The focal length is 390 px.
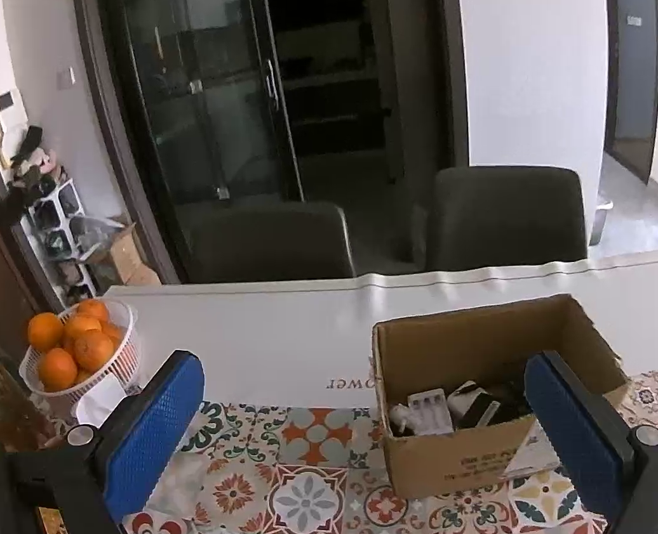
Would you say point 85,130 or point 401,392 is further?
point 85,130

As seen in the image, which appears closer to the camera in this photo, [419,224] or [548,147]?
[548,147]

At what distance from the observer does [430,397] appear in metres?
0.466

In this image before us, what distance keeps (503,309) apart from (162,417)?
0.385 metres

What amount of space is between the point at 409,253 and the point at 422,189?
371 mm

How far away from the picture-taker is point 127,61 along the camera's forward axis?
1420 mm

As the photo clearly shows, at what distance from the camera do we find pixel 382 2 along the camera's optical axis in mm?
1324

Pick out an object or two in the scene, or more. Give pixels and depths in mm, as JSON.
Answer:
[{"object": "desk", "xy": [255, 338], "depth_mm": 656}, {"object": "patterned mat", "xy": [304, 522], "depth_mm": 380}]

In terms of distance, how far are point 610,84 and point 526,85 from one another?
255.2 centimetres

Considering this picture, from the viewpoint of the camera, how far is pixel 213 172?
173.4cm

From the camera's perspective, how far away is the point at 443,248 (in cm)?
86.7

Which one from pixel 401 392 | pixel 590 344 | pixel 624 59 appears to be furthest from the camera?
pixel 624 59

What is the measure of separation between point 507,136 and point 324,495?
1377 mm

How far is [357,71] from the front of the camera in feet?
9.882

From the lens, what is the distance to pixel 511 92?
1218 millimetres

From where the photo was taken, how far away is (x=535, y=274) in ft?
2.142

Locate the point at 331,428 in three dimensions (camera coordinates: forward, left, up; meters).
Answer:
(0.487, -0.001, -0.214)

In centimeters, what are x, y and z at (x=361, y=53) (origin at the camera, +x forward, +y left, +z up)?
(291.9, -24.6, 178.6)
